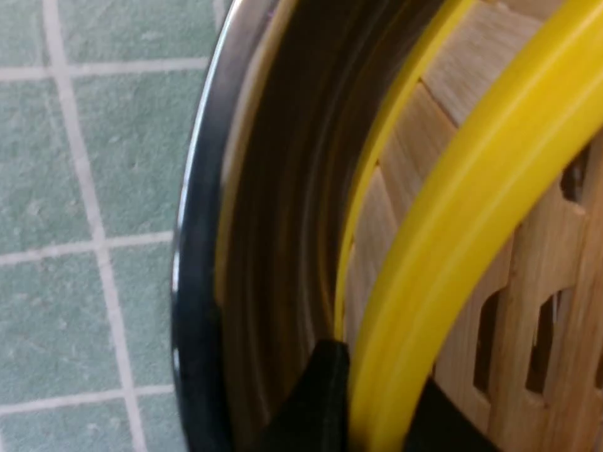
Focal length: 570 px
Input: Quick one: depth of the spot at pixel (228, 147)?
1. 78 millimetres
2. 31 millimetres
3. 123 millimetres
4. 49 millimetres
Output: 3
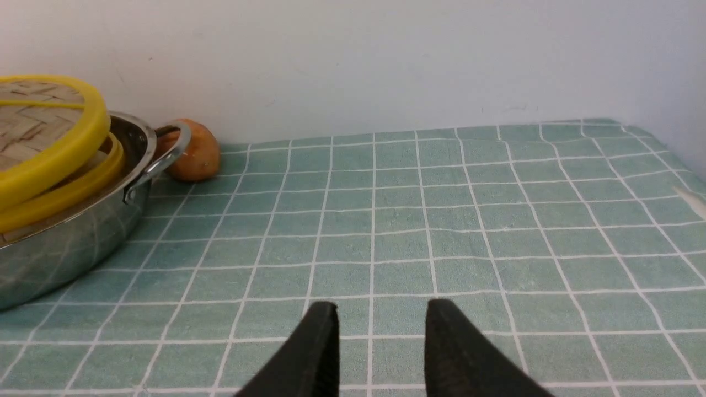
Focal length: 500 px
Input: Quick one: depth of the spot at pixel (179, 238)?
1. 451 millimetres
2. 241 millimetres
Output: 1
